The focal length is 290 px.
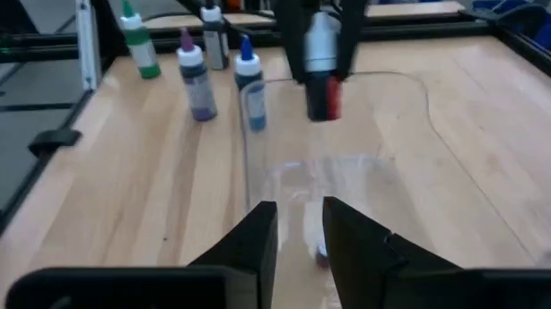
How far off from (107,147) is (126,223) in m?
0.130

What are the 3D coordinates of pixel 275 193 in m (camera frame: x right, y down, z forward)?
(0.000, 0.042, 0.309)

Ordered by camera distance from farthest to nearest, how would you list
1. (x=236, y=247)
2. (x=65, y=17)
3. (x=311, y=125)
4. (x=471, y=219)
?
(x=65, y=17), (x=311, y=125), (x=471, y=219), (x=236, y=247)

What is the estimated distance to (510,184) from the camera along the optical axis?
30.7cm

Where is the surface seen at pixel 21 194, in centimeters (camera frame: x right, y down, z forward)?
(-28.3, 4.5, 31.6)

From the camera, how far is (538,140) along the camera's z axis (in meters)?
0.353

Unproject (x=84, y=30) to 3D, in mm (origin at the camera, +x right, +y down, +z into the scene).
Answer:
(-308, -200, 462)

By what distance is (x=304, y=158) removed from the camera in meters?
0.343

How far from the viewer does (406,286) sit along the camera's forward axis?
0.175ft

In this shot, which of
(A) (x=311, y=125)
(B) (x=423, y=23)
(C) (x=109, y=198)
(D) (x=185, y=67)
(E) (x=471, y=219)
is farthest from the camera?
(B) (x=423, y=23)

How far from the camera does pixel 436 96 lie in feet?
1.390

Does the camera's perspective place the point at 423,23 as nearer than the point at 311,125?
No

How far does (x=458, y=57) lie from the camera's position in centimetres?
49.9

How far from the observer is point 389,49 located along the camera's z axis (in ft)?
1.726

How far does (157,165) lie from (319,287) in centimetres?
22.8

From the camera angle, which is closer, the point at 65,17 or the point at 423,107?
the point at 423,107

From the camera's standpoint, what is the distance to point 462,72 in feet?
1.533

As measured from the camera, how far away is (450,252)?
0.258 metres

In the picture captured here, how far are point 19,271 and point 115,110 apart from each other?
9.43 inches

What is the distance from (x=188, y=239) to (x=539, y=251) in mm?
317

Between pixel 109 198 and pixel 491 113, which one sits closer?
pixel 109 198

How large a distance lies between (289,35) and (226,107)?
0.304m

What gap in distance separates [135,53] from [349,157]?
1.186 ft
